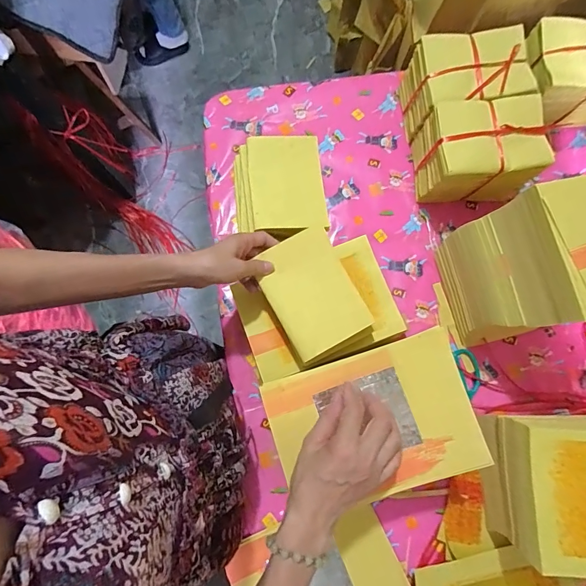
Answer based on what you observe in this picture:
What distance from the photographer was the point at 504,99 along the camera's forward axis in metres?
0.58

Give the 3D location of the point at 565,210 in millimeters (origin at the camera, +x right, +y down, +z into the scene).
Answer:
(305, -93, 419)

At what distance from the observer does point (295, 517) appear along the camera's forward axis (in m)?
0.34

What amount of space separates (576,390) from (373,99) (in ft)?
2.05

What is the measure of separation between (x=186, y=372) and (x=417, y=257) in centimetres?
43.7

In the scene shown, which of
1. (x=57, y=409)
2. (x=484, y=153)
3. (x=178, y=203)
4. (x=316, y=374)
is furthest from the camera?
(x=178, y=203)

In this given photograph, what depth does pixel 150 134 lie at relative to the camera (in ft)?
4.88

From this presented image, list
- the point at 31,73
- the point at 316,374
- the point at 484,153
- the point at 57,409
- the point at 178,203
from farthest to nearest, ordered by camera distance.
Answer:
the point at 178,203 → the point at 31,73 → the point at 484,153 → the point at 316,374 → the point at 57,409

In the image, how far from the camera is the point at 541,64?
1.974 feet

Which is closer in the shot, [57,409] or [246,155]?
[57,409]

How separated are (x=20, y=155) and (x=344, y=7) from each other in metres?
1.57

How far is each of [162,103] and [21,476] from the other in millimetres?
1672

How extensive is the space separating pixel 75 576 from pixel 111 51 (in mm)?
1168

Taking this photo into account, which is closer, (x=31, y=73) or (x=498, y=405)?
(x=498, y=405)

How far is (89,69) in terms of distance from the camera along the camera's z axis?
1.18 metres

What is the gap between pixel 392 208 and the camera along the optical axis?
68.2cm

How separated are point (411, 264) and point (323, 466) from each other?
1.359 ft

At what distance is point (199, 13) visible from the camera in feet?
5.27

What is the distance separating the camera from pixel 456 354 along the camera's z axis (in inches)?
24.75

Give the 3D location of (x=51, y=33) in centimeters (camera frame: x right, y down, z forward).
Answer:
(-58.4, -62.6, 90.5)

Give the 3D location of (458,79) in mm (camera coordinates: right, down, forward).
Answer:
(263, -338, 593)

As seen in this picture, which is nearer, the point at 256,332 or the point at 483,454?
the point at 483,454

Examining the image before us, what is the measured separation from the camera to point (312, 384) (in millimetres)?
453
